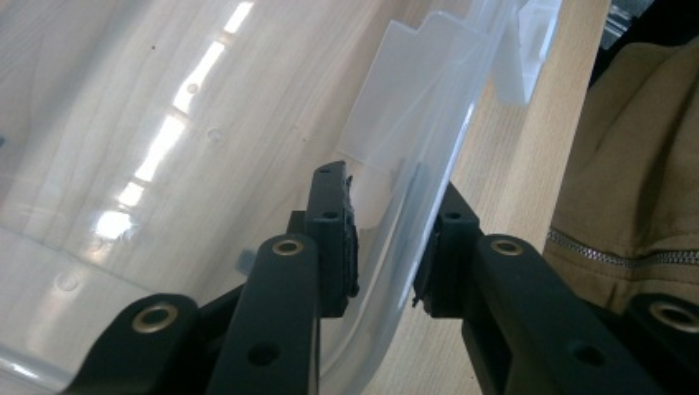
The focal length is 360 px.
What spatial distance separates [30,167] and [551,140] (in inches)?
9.88

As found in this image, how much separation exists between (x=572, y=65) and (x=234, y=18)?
193mm

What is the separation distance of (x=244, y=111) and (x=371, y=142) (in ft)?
0.20

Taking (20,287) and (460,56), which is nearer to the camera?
(460,56)

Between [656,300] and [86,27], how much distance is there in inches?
8.92

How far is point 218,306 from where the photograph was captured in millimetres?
70

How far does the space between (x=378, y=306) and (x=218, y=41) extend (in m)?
0.15

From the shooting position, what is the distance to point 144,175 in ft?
0.51

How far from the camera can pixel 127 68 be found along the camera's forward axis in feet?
0.54

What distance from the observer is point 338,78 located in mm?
182

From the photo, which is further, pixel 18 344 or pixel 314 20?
pixel 314 20

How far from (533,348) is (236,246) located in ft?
0.43

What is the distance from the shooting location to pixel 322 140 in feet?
0.57

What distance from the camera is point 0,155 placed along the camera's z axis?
5.84 inches

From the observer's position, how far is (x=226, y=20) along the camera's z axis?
0.18 metres

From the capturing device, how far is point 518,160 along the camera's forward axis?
7.50 inches

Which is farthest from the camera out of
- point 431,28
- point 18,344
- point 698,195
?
point 698,195

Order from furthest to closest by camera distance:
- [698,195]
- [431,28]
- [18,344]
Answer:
[698,195]
[18,344]
[431,28]

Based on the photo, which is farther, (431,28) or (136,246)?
(136,246)

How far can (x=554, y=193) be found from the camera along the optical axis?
0.19 m

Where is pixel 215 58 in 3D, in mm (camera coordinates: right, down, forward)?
(-65, -68, 173)

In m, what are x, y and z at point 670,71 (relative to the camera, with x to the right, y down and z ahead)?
(0.222, -0.088, 0.246)

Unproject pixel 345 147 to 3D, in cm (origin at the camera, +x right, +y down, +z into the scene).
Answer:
(-0.2, -2.5, 17.5)
